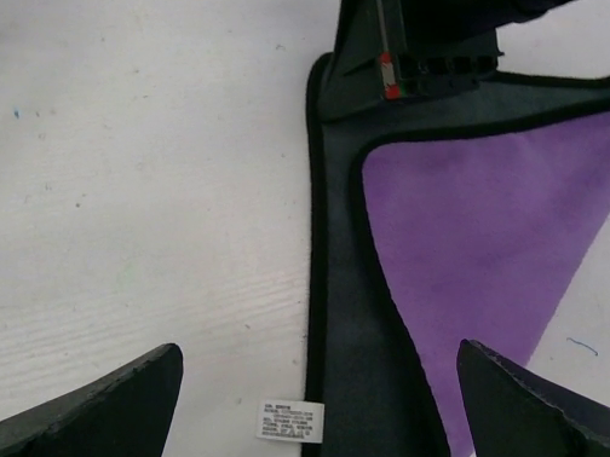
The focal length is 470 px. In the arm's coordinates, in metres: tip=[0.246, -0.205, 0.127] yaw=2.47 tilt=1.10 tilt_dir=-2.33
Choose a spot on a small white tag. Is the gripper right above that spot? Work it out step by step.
Small white tag: pixel (294, 421)
Where the gripper would land: (289, 370)
Gap right in the image ≈ 0.003 m
Gap up in the image ≈ -0.027 m
Image right, in the arm's axes = (cos(yaw), sin(yaw)) = (cos(2.47), sin(2.47)) = (-0.783, 0.622)
Image up, in the arm's axes = (-sin(yaw), cos(yaw)) = (-0.622, -0.783)
Move = gap right × image right + gap up × image up = 0.003 × (-0.783, 0.622) + (-0.027) × (-0.622, -0.783) = (0.014, 0.023) m
New position = tip + move = (0.246, -0.205) + (0.014, 0.023) = (0.260, -0.182) m
Length of the move = √(0.014² + 0.023²) = 0.027 m
Lined up (within 0.02 m)? 0.027 ≥ 0.02, so no
